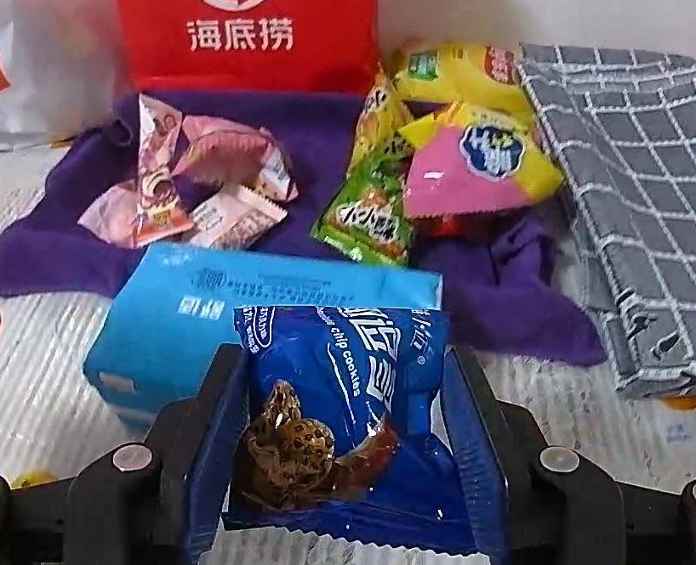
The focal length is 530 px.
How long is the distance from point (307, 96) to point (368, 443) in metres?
0.37

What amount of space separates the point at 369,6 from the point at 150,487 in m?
0.38

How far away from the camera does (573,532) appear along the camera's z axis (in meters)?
0.06

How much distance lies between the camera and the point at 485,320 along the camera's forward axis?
0.27 metres

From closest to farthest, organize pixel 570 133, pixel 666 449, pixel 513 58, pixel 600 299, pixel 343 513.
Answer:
pixel 343 513, pixel 666 449, pixel 600 299, pixel 570 133, pixel 513 58

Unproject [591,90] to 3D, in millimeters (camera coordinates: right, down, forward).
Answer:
(215, -164, 402)

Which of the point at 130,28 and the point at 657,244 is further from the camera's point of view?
the point at 130,28

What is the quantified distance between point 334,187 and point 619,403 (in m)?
0.25

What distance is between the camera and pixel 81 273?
0.30 meters

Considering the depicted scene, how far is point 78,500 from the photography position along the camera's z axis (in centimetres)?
6.7

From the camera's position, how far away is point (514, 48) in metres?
0.49

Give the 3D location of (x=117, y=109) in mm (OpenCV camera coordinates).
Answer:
(-201, -147, 407)

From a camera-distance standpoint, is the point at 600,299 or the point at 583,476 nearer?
the point at 583,476

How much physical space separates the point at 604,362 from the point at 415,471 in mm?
220

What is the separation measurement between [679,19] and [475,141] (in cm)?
38.3

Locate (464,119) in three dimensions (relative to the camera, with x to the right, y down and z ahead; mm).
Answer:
(67, -92, 284)

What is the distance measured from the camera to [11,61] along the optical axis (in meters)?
0.36

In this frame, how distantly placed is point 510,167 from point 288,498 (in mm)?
235

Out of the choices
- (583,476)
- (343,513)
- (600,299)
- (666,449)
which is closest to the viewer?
(583,476)

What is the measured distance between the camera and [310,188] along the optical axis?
38.1cm

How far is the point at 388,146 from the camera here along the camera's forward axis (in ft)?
1.06

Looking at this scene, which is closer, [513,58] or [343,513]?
[343,513]

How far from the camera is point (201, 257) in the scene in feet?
0.83
